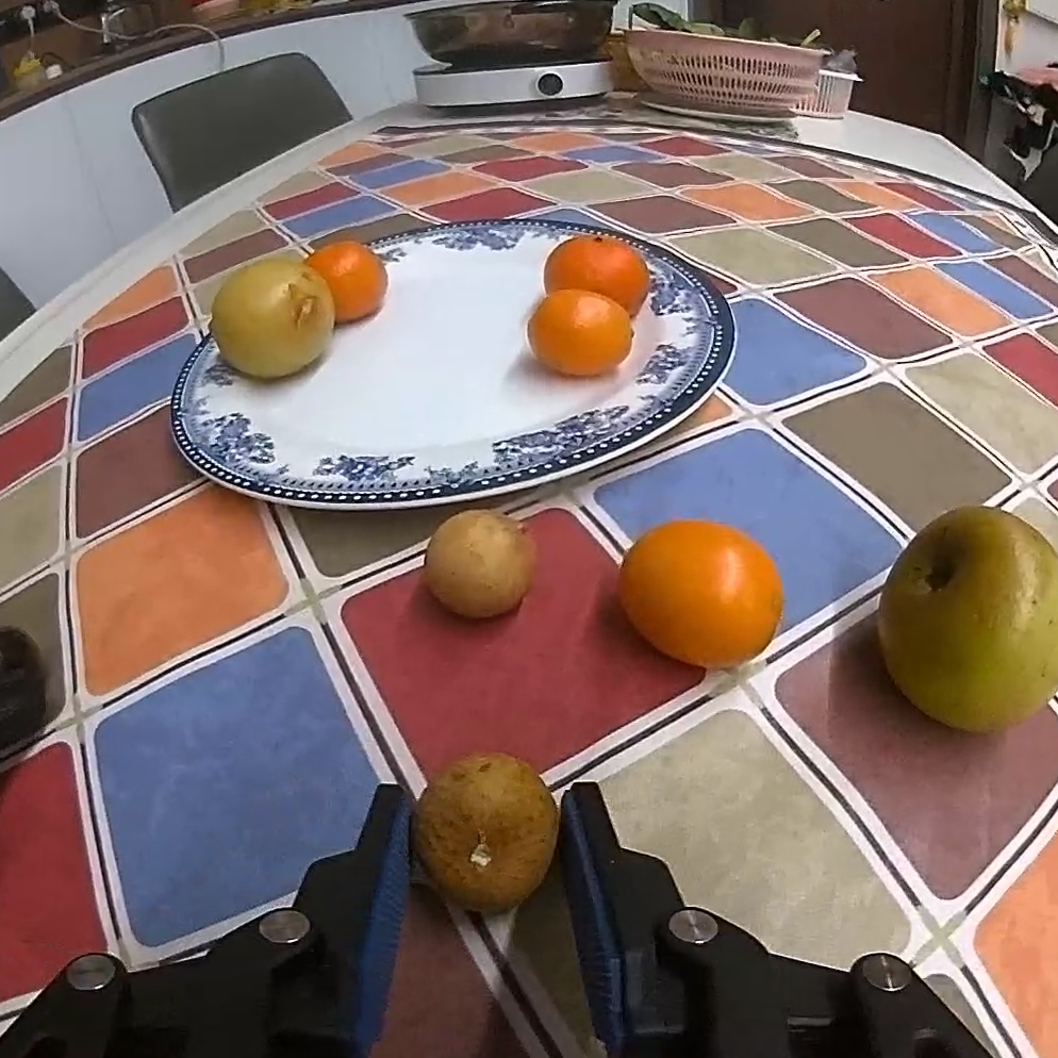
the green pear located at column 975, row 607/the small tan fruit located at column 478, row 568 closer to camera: green pear
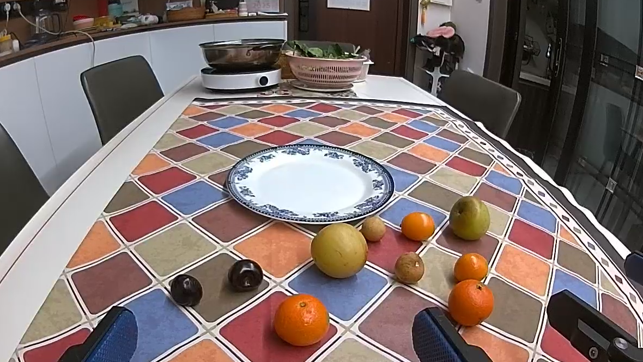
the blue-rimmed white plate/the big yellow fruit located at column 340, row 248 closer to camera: big yellow fruit
